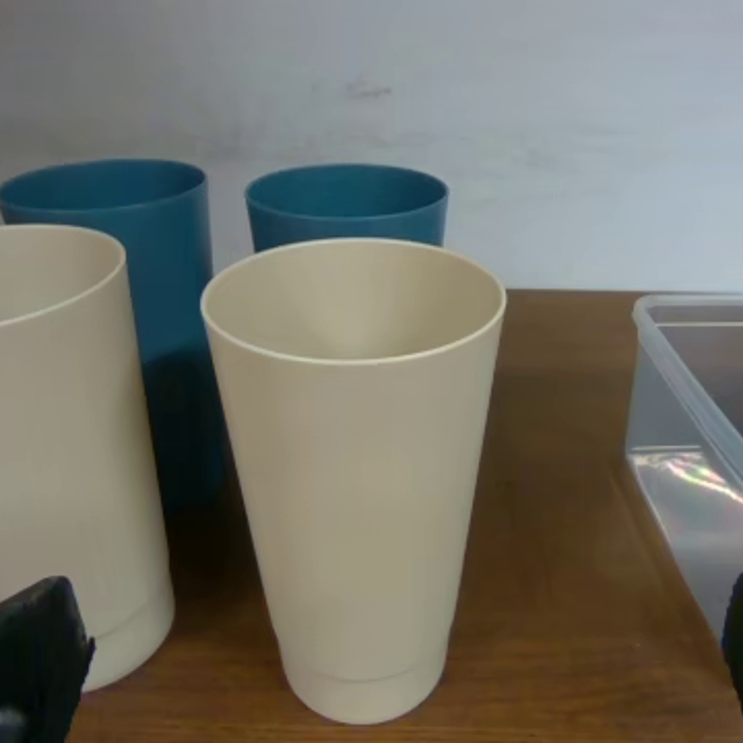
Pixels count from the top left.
Query: In an image editor, if I drag the gripper horizontally until it overlaps the blue cup at (143, 219), which direction, right or left, do I drag?
Result: left
Query: If I flick the blue cup at (143, 219) sideways toward whichever left-or-right border of the image is closest, does it go right or left?
Result: left
